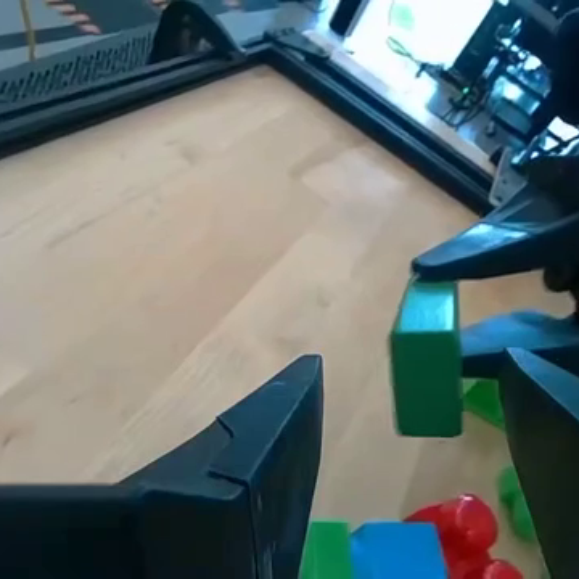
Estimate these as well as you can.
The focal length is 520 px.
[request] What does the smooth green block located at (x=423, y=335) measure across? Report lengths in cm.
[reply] 1.4 centimetres.
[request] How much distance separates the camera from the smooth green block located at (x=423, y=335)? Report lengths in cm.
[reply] 10.8 centimetres.
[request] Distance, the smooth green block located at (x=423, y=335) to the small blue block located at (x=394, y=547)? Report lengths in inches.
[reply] 6.2 inches.
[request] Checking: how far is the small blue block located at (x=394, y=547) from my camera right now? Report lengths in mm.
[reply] 228 millimetres.
